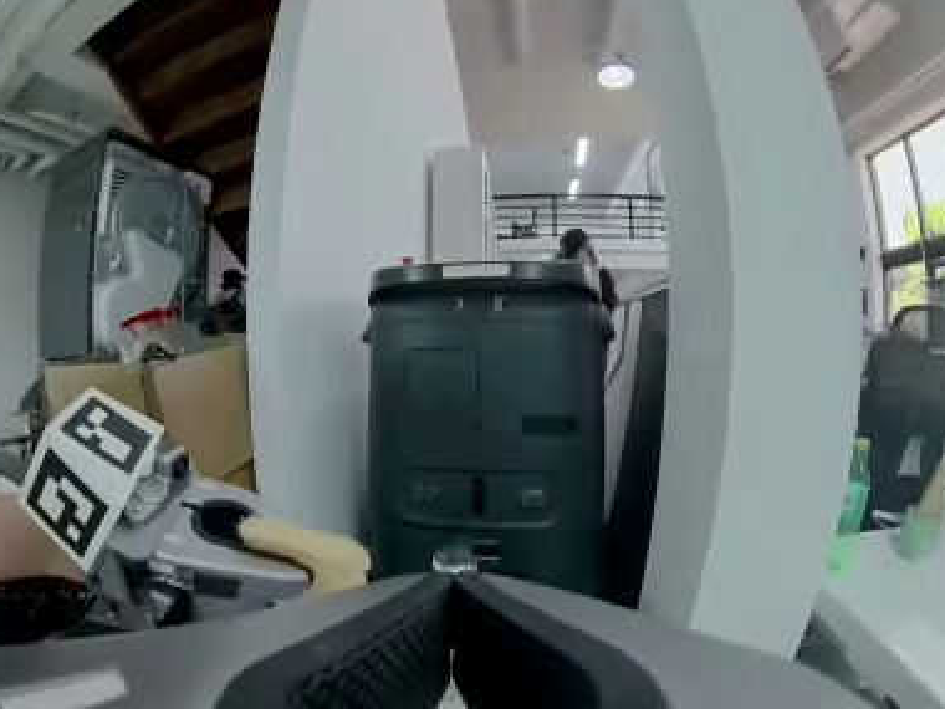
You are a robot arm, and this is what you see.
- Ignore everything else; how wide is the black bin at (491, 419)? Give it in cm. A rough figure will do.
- About 52 centimeters, judging by the image.
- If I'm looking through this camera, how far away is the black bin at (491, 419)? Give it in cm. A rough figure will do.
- Somewhere near 77 centimeters.
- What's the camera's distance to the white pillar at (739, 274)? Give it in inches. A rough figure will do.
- That's 15 inches.
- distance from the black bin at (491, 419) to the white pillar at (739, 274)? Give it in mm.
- 514 millimeters or so.
